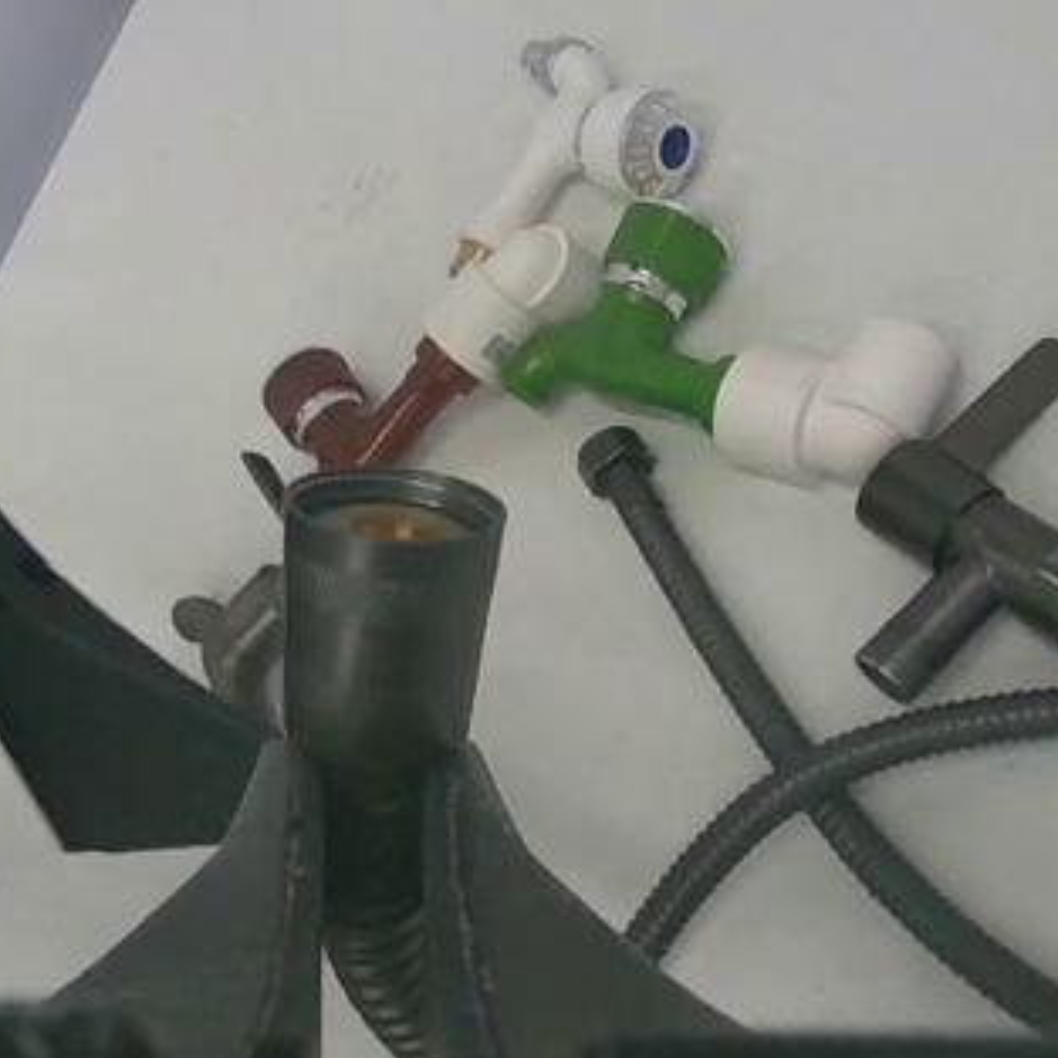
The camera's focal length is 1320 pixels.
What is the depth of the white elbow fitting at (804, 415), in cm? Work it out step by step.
Physical size ≈ 6.9 cm
Endpoints: (714, 436), (952, 383)
Size in pixels = √((952 - 714)² + (436 - 383)²) = 244 px
Depth = focal length × physical size / size in pixels = 1320 × 6.9 / 244 = 37.3 cm
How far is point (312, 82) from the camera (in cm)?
64.6
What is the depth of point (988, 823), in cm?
34.7
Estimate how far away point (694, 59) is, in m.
0.506
